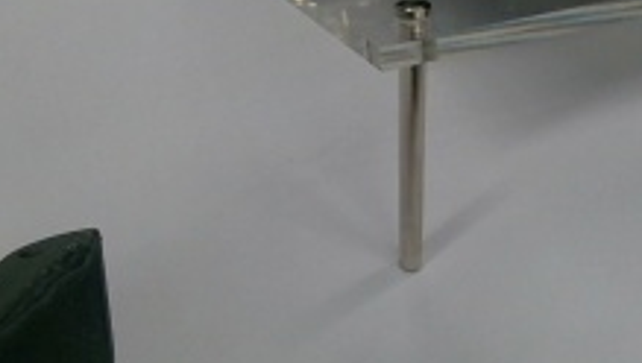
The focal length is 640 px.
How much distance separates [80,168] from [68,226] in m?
0.025

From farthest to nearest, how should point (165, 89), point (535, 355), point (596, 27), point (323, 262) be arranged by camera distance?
point (596, 27) → point (165, 89) → point (323, 262) → point (535, 355)

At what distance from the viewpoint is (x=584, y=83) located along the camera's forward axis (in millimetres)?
230

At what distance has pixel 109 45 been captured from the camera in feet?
0.808

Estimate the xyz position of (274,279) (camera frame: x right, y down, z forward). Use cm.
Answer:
(-1.2, 2.6, 16.8)

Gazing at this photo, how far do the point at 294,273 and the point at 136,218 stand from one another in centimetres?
5.0

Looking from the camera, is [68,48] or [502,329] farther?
[68,48]

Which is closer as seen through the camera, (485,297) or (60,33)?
(485,297)

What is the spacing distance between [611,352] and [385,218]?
2.70 inches

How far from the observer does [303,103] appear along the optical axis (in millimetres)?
221

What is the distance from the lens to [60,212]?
0.185 meters

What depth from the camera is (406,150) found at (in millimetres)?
153

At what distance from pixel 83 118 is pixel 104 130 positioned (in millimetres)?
10

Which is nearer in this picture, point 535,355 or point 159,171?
point 535,355

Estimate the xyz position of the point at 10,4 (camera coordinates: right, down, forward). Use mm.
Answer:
(-128, -73, 268)

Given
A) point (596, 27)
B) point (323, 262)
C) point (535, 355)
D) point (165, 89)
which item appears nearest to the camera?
point (535, 355)

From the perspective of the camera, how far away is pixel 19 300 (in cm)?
7.2

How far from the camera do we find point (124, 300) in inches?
6.42

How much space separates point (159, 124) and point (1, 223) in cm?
5.8

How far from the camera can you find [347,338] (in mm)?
155

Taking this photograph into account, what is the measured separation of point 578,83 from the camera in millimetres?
230

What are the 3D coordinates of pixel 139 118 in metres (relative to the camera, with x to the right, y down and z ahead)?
(-0.061, -0.021, 0.215)

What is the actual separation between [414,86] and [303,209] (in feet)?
0.187
